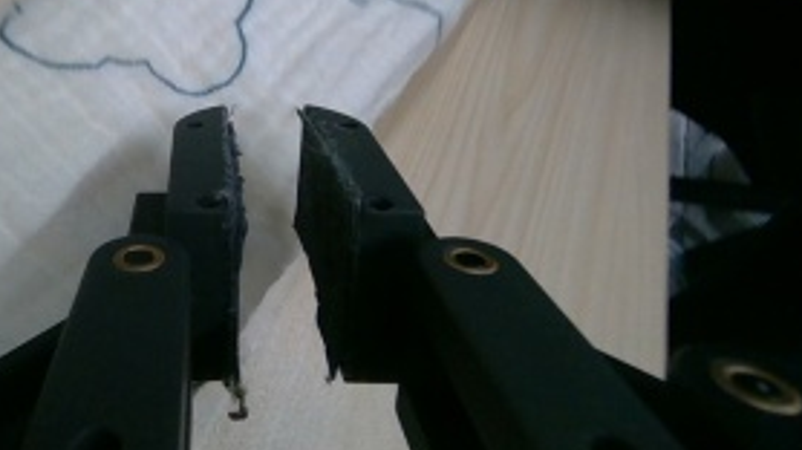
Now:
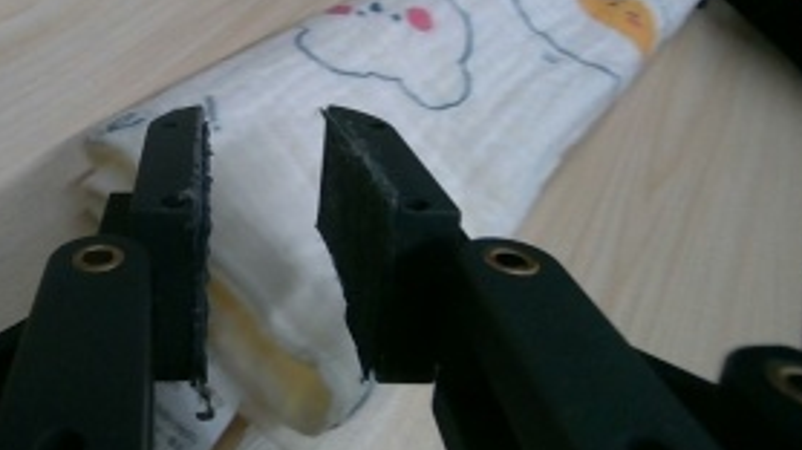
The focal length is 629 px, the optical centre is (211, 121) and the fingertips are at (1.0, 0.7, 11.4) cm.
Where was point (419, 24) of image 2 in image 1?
out of view
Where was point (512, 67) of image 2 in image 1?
[307, 20]
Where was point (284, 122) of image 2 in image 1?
out of view
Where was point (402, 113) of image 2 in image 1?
[151, 109]
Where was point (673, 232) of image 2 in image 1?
[532, 162]
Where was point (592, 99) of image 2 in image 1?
[408, 48]
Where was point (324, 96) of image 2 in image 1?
[29, 104]
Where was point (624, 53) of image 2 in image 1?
out of view
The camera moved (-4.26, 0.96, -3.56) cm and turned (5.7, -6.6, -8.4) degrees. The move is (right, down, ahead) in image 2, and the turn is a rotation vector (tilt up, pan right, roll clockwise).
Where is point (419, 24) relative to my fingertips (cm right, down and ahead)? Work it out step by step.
Same point in image 1: out of view, so can't triangulate
Depth ≈ 16.5 cm
Right of the camera = (x − centre x) × depth ÷ focal length = (419 − 211) × 16.5 ÷ 629 = 5.5 cm
Down from the camera = (y − centre y) × depth ÷ focal length = (24 − 121) × 16.5 ÷ 629 = -2.5 cm
Offset = (right, down, depth) − fingertips = (5.5, -2.5, 16.5) − (1.0, 0.7, 11.4) = (4.5, -3.2, 5.1) cm
If I closed now, would that point be between the fingertips? no
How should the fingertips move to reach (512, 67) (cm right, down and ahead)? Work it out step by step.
Same point in image 1: (307, 20)
Lens distortion: small
Without the rotation = (307, 20) rotated by (-5.7, 6.6, 8.4) degrees = (391, 102)
Parallax in x = 391 − 512 = -121 px
Pixels from centre = 391 − 211 = 180 px
Depth = (focal length × move right − pixels from centre × move ahead) ÷ parallax = (629 × (-4.26) − 180 × (-3.56)) ÷ (-121) = (-2679.54 − (-640.8)) ÷ (-121) = -2038.74 ÷ (-121) = 16.8 cm
Right of the camera = (x − centre x) × depth ÷ focal length = (512 − 211) × 16.8 ÷ 629 = 8.0 cm
Down from the camera = (y − centre y) × depth ÷ focal length = (67 − 121) × 16.8 ÷ 629 = -1.4 cm
Offset = (right, down, depth) − fingertips = (8.0, -1.4, 16.8) − (1.0, 0.7, 11.4) = (7.0, -2.1, 5.4) cm
If I closed now, would that point be between the fingertips? no
